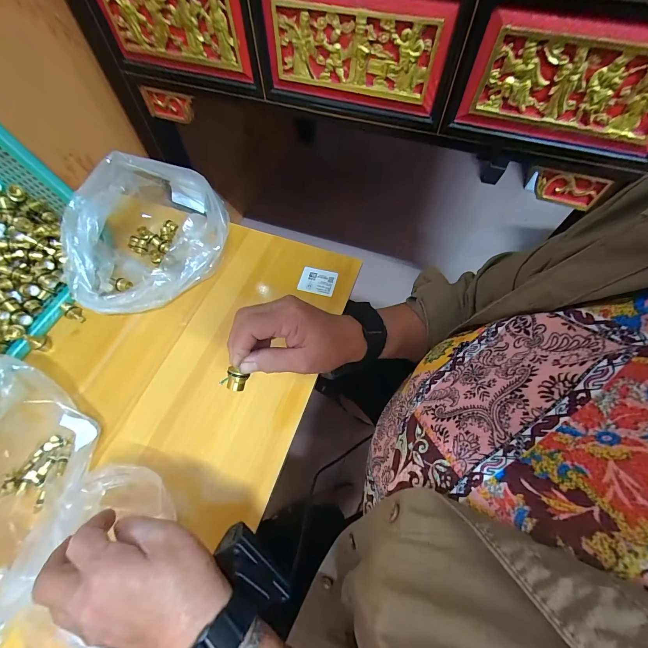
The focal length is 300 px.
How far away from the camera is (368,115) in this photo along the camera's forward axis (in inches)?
18.49

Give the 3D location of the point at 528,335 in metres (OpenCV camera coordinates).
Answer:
(0.136, 0.008, 0.201)

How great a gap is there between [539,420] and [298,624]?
35.4cm

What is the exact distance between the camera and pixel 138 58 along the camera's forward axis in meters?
0.509

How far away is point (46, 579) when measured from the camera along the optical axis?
212 millimetres

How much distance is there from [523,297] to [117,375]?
50.8cm

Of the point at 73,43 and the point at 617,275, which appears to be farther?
the point at 73,43

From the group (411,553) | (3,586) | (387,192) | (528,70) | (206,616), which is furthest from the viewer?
(387,192)

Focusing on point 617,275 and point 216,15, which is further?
point 216,15

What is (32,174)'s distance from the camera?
0.432 metres

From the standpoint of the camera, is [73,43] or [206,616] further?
[73,43]

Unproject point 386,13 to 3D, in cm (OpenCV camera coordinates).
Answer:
(7.3, -36.3, 35.5)

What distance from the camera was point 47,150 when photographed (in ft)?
1.809

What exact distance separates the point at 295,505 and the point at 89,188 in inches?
30.98

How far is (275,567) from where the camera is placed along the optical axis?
26.6 cm

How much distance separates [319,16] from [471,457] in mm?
521

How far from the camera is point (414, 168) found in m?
1.170

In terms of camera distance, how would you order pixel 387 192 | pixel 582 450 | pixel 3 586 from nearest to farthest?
pixel 582 450, pixel 3 586, pixel 387 192

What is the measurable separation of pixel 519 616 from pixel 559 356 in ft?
0.429

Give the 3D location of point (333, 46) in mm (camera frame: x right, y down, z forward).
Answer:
(12, -373, 408)

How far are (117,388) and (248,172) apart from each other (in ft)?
2.170

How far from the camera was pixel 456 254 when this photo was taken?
166.0cm

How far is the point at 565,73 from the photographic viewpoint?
357mm
